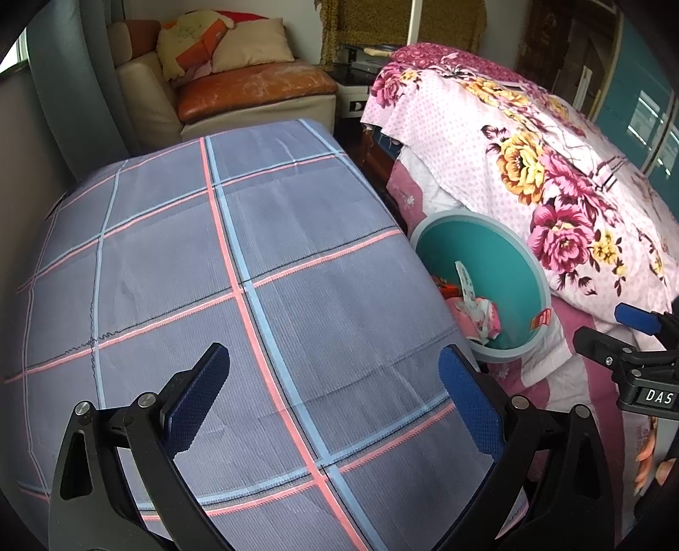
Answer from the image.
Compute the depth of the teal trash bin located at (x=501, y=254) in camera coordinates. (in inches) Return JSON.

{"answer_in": 15}

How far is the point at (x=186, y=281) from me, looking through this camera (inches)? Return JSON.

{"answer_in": 8}

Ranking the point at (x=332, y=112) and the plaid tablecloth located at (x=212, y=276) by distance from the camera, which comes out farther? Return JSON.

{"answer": "point at (x=332, y=112)"}

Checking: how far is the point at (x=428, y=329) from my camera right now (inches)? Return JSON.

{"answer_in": 8}

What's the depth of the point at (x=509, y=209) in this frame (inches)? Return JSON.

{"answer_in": 14}

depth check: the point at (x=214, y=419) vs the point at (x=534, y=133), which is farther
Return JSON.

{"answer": "point at (x=534, y=133)"}

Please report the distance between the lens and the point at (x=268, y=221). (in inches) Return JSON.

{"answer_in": 10}

